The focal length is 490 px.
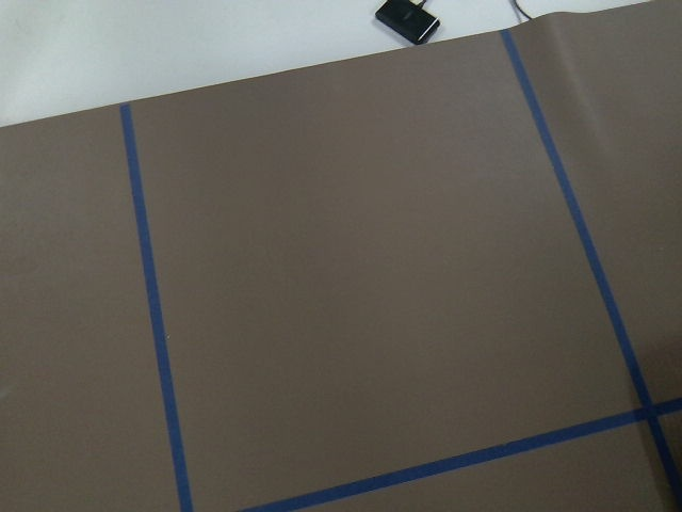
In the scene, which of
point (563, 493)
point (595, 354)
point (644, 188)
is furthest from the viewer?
point (644, 188)

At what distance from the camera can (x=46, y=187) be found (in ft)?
1.55

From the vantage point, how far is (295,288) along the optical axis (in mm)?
449

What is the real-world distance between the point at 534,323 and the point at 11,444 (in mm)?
463

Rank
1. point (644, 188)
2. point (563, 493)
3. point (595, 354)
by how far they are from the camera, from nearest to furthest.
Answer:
point (563, 493) → point (595, 354) → point (644, 188)

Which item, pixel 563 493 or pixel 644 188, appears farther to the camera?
pixel 644 188

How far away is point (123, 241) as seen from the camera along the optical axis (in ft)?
1.51

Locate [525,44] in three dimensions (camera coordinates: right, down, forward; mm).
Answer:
(192, -222, 513)

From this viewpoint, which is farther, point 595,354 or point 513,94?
point 513,94

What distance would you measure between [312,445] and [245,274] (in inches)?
6.29

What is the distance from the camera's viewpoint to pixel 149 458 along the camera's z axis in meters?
0.41

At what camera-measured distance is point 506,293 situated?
0.45 metres

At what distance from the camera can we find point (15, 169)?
477 millimetres

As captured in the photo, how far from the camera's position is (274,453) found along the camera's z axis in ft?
1.36

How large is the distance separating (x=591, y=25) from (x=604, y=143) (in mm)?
137

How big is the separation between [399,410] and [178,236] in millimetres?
254

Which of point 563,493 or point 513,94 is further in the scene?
point 513,94

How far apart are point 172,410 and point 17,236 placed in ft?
0.72

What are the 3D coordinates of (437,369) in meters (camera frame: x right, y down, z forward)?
(0.084, 0.097, 0.431)

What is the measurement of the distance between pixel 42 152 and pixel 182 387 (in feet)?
0.89

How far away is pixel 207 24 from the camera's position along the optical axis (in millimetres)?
568

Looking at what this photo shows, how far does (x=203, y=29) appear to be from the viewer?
0.57 meters

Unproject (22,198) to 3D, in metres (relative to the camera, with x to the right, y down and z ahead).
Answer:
(-0.303, -0.056, 0.470)
